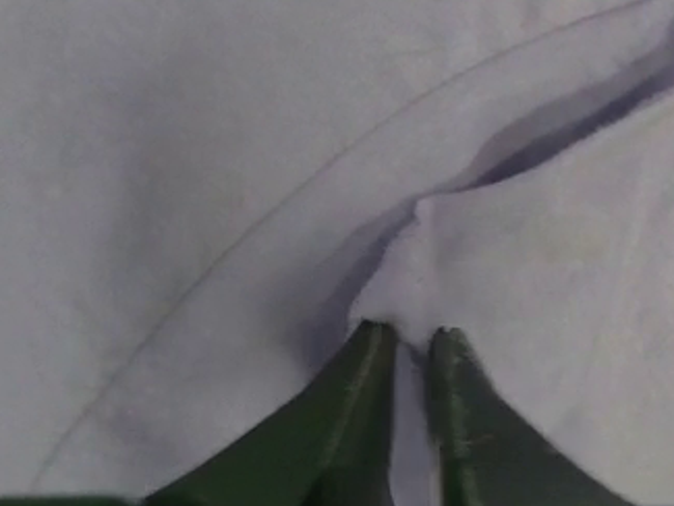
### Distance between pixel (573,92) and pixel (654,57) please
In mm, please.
18 mm

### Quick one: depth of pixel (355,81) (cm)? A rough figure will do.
15 cm

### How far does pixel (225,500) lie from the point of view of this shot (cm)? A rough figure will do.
8 cm

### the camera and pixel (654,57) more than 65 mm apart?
yes

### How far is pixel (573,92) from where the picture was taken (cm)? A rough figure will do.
15 cm

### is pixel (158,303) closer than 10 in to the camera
yes

